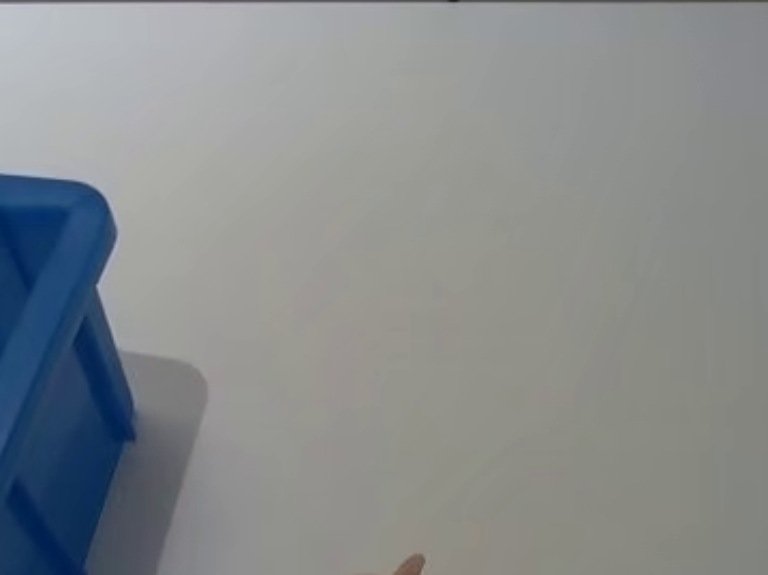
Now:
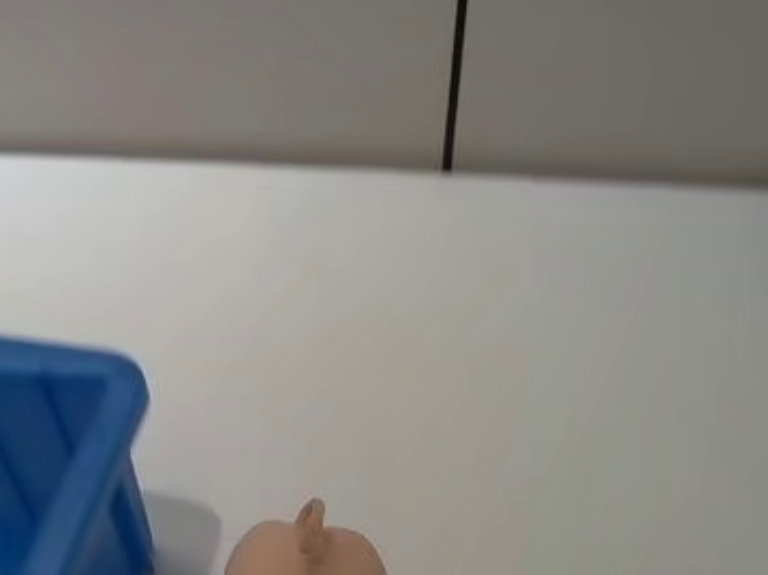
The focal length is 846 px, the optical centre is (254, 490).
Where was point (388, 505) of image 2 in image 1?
[389, 360]
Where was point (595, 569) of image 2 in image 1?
[617, 422]
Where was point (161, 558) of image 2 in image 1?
[144, 424]
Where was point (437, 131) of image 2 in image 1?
out of view
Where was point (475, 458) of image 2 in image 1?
[485, 307]
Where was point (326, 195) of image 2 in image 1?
[320, 30]
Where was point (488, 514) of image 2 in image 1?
[499, 366]
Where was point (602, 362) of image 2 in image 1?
[626, 200]
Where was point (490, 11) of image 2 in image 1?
out of view
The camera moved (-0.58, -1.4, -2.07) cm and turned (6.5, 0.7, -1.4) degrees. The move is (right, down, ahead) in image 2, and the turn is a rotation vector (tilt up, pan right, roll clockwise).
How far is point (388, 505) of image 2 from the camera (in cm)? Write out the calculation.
Match in image 1: (389, 360)
Lens distortion: small
With the camera's turn undone = (389, 360) rotated by (-6.5, -0.7, 1.4) degrees = (379, 460)
Shift in y = 460 - 505 = -45 px
Pixels from centre = 460 - 490 = -30 px
Depth = (focal length * move down - pixels from centre * move ahead) / shift = (846 * (-1.4) - (-30) * (-2.07)) / (-45) = (-1184.4 - 62.1) / (-45) = -1246.5 / (-45) = 27.7 cm
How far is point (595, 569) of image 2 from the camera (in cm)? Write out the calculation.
Match in image 1: (617, 422)
Lens distortion: small
With the camera's turn undone = (617, 422) rotated by (-6.5, -0.7, 1.4) degrees = (604, 527)
Shift in y = 527 - 569 = -42 px
Pixels from centre = 527 - 490 = 37 px
Depth = (focal length * move down - pixels from centre * move ahead) / shift = (846 * (-1.4) - 37 * (-2.07)) / (-42) = (-1184.4 - (-76.59)) / (-42) = -1107.81 / (-42) = 26.4 cm
